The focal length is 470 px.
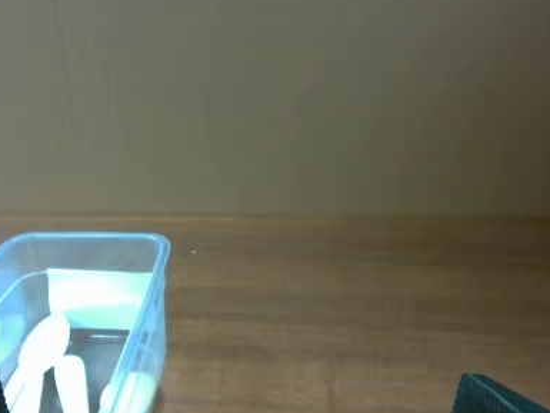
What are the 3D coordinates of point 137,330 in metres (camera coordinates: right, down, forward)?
(-0.083, 0.075, 0.269)

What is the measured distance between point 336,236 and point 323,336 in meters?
0.198

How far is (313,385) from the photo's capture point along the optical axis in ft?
1.164

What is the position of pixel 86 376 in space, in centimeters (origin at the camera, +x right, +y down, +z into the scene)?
(-14.7, 13.3, 34.4)

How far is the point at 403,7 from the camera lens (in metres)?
0.533

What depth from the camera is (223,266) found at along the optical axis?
1.684 ft

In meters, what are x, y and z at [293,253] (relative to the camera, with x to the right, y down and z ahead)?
(0.020, 0.056, 0.547)

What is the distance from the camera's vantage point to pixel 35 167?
0.599 metres

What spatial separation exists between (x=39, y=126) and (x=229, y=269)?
1.028 feet

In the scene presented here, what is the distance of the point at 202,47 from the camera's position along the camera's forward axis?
540 millimetres

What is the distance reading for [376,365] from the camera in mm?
379

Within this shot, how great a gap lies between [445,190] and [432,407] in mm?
362

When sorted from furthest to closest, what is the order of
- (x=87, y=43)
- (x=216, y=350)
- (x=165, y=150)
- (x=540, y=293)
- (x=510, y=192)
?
(x=510, y=192), (x=165, y=150), (x=87, y=43), (x=540, y=293), (x=216, y=350)

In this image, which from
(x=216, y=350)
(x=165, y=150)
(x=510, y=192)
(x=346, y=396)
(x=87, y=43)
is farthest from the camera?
(x=510, y=192)

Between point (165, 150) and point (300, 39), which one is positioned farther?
point (165, 150)

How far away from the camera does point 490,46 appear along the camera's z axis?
0.560 meters

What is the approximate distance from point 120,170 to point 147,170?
0.121 ft

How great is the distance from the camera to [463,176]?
63.5 centimetres

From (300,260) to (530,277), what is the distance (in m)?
0.242

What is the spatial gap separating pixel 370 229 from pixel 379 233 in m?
0.013

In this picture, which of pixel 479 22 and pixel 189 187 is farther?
pixel 189 187

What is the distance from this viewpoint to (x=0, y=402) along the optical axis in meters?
0.087
